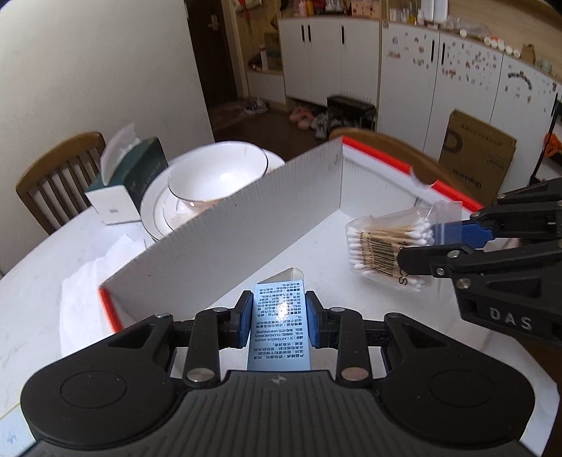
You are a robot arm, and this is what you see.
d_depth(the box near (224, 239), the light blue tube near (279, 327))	0.102 metres
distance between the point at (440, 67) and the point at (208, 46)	2.256 metres
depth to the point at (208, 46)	2.201 metres
